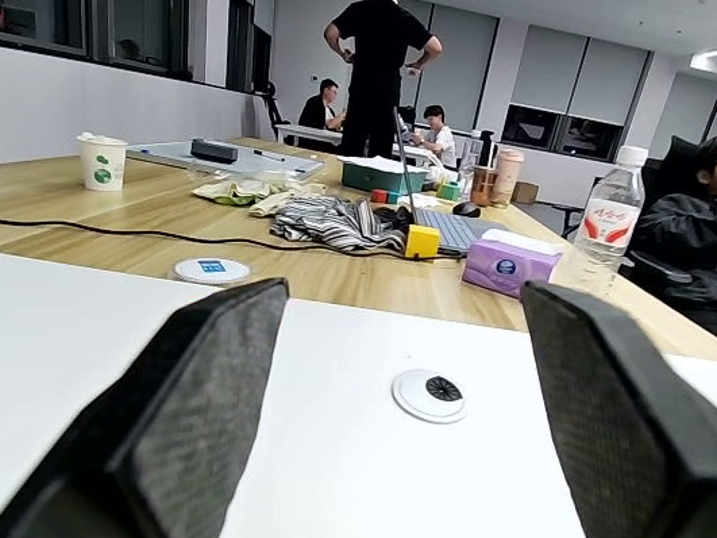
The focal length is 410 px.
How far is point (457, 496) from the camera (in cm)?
22.3
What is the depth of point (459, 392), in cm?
30.6
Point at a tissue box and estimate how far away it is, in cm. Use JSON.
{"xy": [498, 266], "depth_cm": 57.0}
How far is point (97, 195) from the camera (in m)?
0.608
